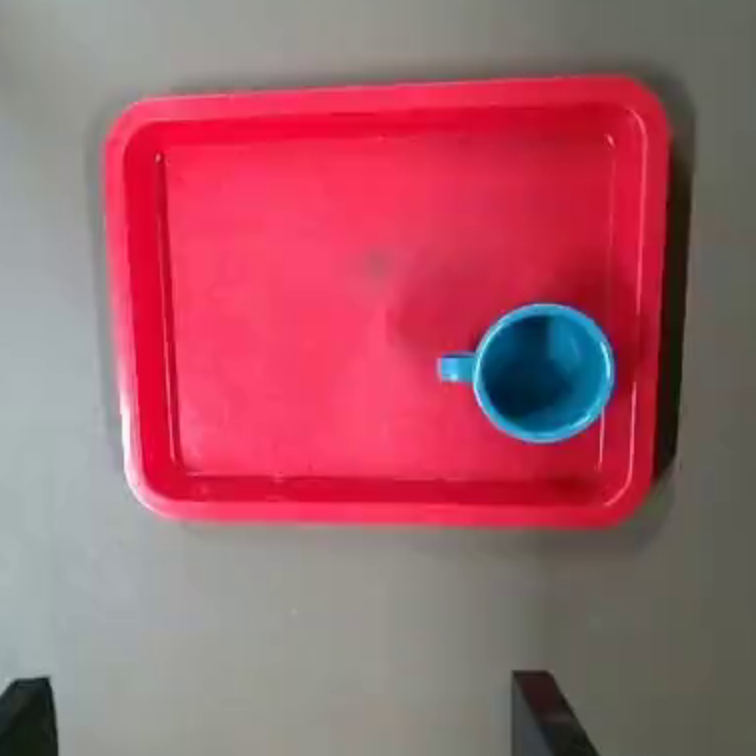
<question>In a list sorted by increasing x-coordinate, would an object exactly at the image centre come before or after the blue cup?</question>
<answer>Before</answer>
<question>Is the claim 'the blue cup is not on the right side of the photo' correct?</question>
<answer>No</answer>
